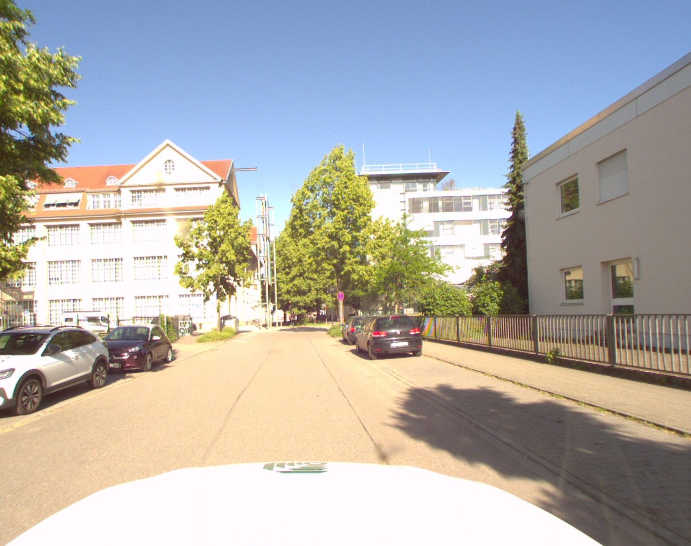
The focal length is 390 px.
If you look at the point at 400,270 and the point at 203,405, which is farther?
the point at 400,270

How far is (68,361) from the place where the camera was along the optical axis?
7.32 m

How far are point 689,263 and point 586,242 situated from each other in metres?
4.10

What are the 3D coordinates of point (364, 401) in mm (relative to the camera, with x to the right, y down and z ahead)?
(288, 2240, 6868)

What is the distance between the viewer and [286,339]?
83.9 feet

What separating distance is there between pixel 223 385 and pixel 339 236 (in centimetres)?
1964

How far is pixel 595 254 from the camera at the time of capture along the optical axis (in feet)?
53.8

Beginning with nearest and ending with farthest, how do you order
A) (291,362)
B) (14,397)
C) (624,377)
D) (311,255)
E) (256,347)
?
(14,397) < (624,377) < (291,362) < (256,347) < (311,255)

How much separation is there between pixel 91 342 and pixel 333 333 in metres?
19.6

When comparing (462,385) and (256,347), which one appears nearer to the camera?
(462,385)

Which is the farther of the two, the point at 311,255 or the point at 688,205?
the point at 311,255

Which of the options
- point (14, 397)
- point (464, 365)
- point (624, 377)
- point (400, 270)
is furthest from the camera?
point (400, 270)

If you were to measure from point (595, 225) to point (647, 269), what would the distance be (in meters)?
2.77

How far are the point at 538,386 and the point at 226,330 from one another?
24799 mm

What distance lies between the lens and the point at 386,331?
1310 centimetres

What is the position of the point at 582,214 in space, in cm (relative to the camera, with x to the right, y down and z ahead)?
(901, -214, 1717)

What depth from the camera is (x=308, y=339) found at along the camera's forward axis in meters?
25.0

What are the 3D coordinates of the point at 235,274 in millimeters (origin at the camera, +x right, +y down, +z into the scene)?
(-8095, 116, 27623)

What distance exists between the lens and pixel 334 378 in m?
9.34

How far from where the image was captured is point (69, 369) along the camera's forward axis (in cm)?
734

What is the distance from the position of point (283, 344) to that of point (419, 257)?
31.0 m

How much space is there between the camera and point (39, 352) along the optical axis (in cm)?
660

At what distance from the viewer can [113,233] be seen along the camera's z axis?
163 feet
